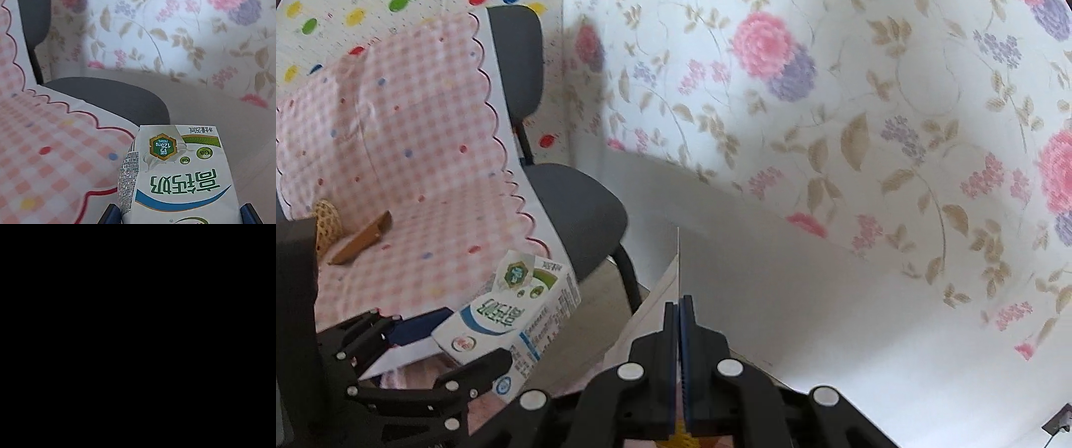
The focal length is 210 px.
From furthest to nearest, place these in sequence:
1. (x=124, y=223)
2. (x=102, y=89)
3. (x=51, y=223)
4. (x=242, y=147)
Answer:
1. (x=242, y=147)
2. (x=102, y=89)
3. (x=51, y=223)
4. (x=124, y=223)

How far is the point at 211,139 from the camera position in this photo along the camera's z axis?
15.3 centimetres

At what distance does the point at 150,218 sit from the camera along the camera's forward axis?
9.9 centimetres

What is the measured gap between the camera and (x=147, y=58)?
0.584 meters

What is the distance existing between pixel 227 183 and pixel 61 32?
2.519ft

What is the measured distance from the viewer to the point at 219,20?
0.442m

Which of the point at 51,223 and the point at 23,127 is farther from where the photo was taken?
the point at 23,127

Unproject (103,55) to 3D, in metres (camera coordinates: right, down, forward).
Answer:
(-0.117, -0.184, 0.657)

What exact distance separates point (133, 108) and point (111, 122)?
0.042 m

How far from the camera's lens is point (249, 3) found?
1.276 ft

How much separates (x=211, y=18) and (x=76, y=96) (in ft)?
1.162

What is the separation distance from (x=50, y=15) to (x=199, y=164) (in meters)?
0.500

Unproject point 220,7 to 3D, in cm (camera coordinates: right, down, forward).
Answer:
(17.8, -26.3, 42.9)

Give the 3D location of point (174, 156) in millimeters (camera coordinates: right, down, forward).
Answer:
(26, 31, 143)

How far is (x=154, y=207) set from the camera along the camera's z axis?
107mm

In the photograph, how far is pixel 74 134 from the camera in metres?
0.246

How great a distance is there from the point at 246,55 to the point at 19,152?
492mm

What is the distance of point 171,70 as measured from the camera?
0.561m

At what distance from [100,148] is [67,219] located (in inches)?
3.45

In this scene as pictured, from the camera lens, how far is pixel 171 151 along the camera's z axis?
14.7cm

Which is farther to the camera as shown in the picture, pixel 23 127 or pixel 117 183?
pixel 23 127

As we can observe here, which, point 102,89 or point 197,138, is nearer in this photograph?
point 197,138

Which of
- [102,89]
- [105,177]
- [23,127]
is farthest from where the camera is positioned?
[102,89]
